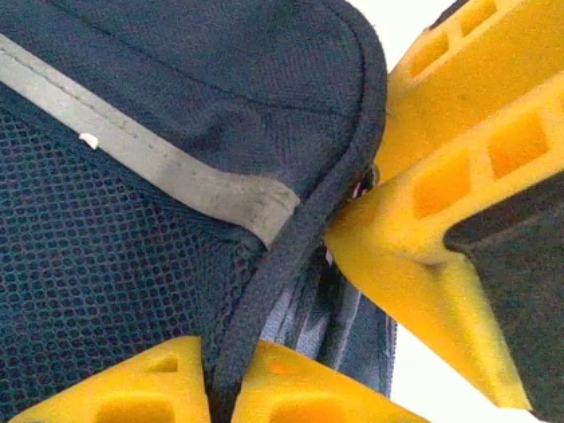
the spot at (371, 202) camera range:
3.6 inches
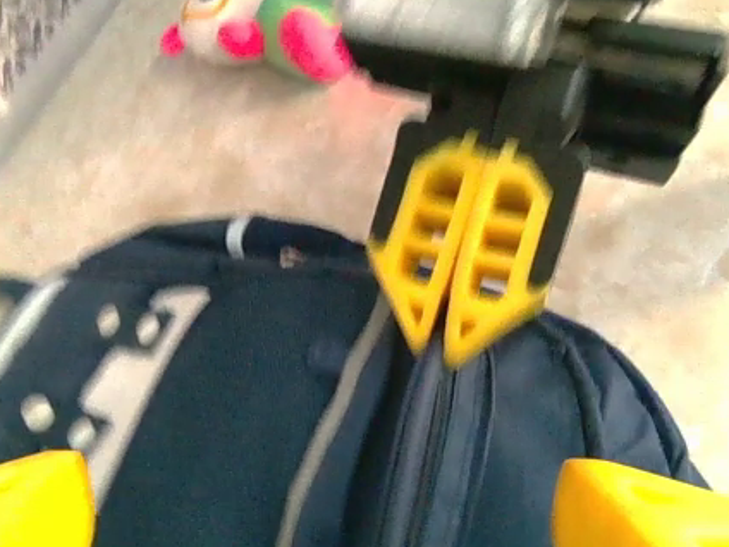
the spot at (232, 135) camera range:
22.7 inches
